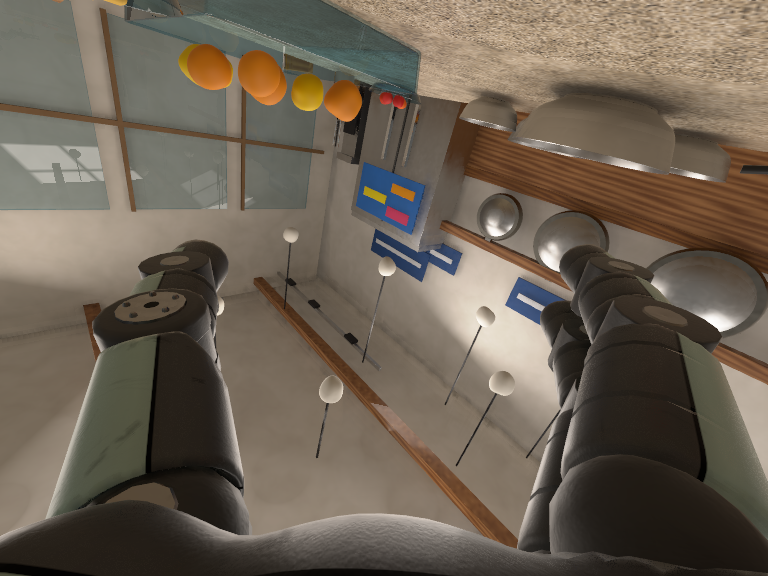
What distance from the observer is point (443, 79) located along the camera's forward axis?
3.796 ft

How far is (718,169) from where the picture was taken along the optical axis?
3.071ft

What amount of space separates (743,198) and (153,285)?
3.17 meters

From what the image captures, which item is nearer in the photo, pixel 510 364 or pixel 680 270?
pixel 680 270

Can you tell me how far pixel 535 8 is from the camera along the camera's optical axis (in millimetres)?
447

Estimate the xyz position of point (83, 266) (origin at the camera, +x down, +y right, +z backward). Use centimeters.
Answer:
(-24.0, -334.8, -343.2)

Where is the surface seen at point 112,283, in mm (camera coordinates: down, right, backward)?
(-54, -3257, -3694)

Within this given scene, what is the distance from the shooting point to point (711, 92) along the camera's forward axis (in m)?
0.59

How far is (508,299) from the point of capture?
3312 mm

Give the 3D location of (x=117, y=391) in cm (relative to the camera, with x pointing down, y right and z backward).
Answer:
(2.1, -5.4, -6.2)

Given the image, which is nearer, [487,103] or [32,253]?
[487,103]

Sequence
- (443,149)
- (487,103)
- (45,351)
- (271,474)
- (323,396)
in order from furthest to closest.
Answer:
(45,351), (443,149), (271,474), (323,396), (487,103)

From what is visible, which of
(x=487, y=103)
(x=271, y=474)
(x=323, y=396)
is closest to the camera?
(x=487, y=103)

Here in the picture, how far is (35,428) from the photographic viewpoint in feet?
8.50

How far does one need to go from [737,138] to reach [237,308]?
495.5cm

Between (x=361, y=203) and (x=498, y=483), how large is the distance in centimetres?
347.2

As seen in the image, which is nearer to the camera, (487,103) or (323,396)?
(487,103)

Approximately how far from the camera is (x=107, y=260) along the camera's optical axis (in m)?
3.55

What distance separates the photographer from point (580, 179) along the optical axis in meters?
2.64

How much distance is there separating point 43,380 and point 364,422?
3.15 meters

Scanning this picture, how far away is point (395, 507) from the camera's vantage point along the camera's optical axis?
268.7 cm

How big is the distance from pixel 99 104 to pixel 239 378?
3.02m

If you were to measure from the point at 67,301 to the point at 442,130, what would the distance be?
4.51m
